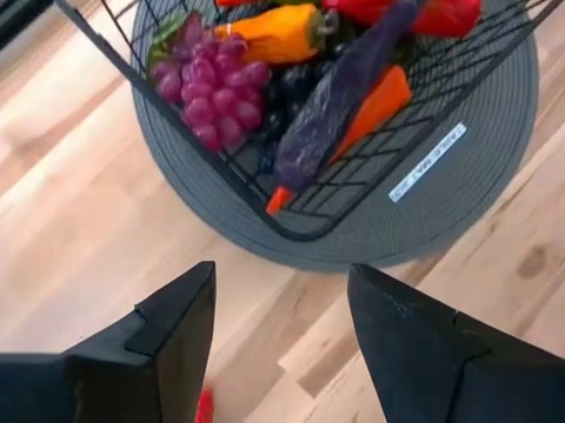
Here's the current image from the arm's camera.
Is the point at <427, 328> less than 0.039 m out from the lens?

no

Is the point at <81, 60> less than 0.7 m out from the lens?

yes

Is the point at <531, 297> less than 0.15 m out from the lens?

no

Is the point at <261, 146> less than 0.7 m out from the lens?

yes

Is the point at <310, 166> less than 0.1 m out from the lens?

no

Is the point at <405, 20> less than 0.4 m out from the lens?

yes

